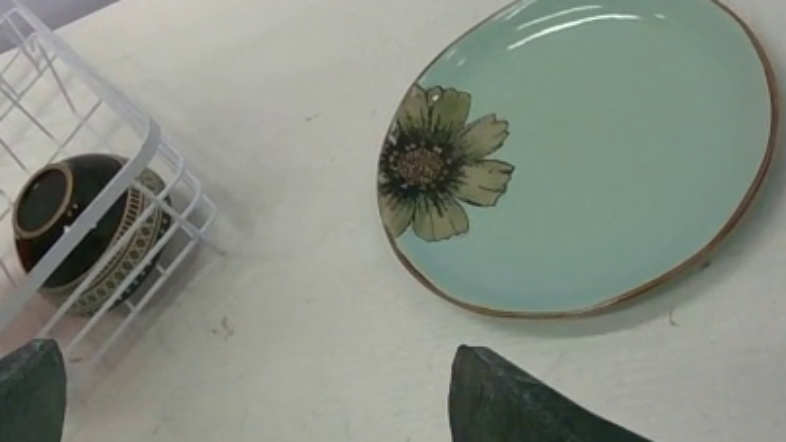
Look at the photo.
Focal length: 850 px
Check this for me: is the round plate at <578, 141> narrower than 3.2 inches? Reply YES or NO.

NO.

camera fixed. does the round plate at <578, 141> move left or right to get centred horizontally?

left

